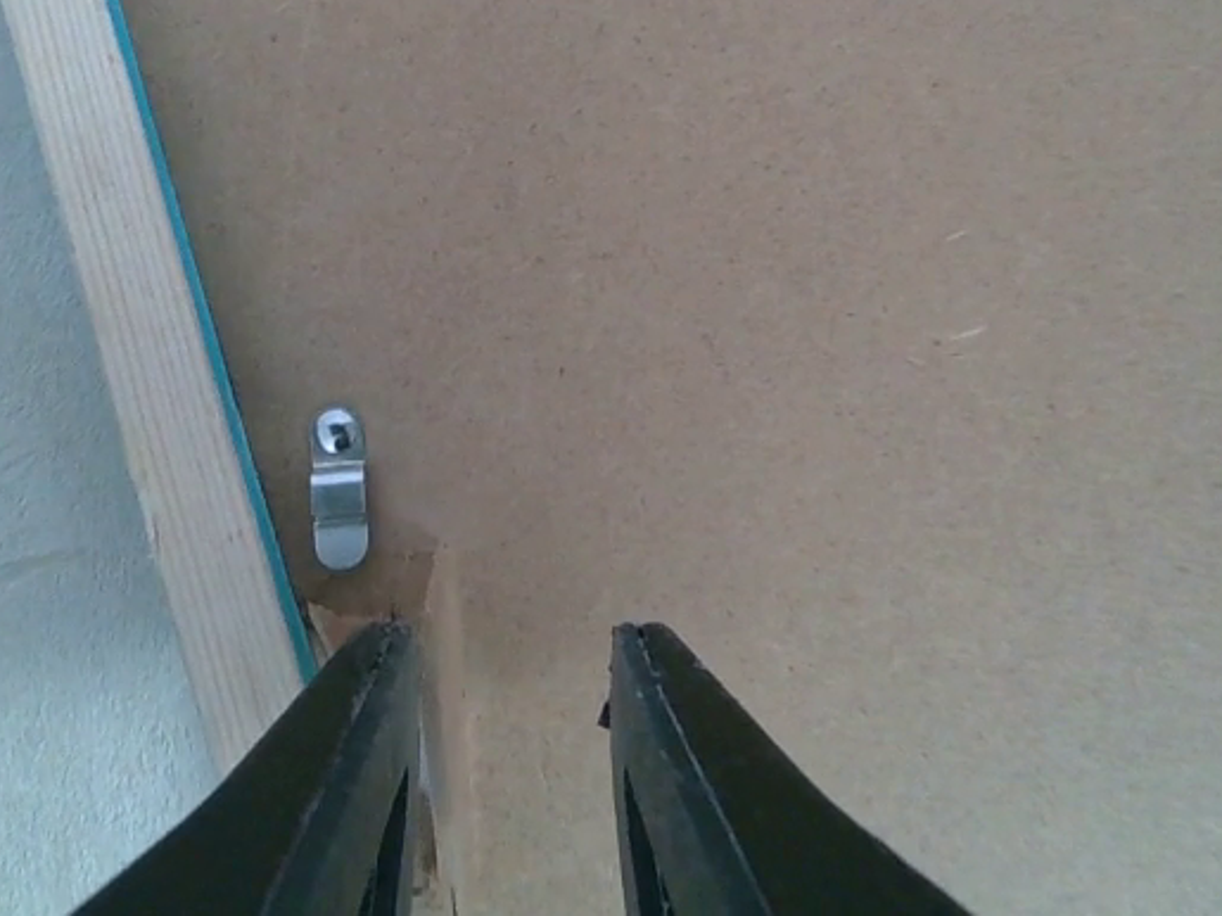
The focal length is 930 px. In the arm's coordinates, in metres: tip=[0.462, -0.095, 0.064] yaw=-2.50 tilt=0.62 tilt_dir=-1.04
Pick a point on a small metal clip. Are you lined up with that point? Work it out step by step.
Small metal clip: pixel (338, 442)
Where the gripper would land, going straight down: (490, 623)
Error right in the image: about -0.023 m
Error up in the image: about 0.029 m
Image right, in the arm's axes = (cos(yaw), sin(yaw)) = (cos(-2.50), sin(-2.50)) = (-0.801, -0.598)
Image up, in the arm's axes = (-sin(yaw), cos(yaw)) = (0.598, -0.801)
Move = error right * image right + error up * image up = -0.023 * (-0.801, -0.598) + 0.029 * (0.598, -0.801) = (0.036, -0.009) m
Goal = tip + move = (0.462, -0.095) + (0.036, -0.009) = (0.498, -0.104) m
Distance to move = sqrt(0.036^2 + (-0.009)^2) = 0.037 m
Lined up (within 0.02 m)? 0.037 >= 0.02, so no
